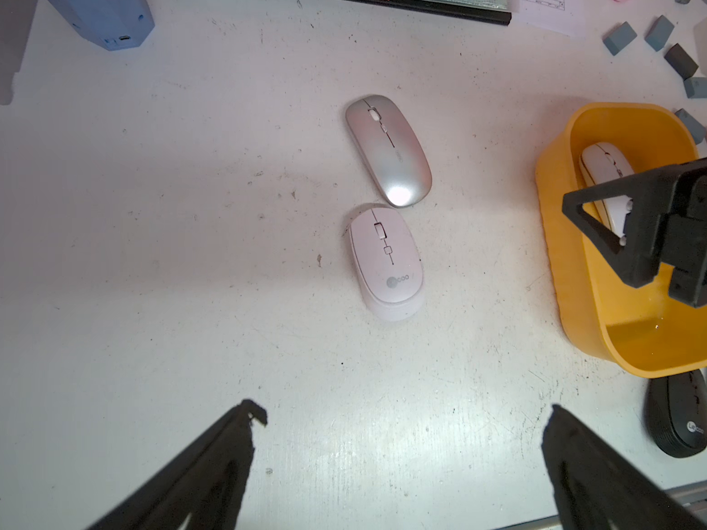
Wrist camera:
Report the horizontal and vertical correction that brings the gripper in line with the silver mouse near <385, 139>. I need it in millimeters. Return JSON. Use signs: + is right and up. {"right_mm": -11, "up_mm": 46}
The gripper tips — how far from the white mouse near <382, 241> (millimeters)? Return JSON. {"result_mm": 187}
How much reach is still needed along the approach axis to get level with the silver mouse near <385, 139> (millimeters)? Return JSON. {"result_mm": 253}
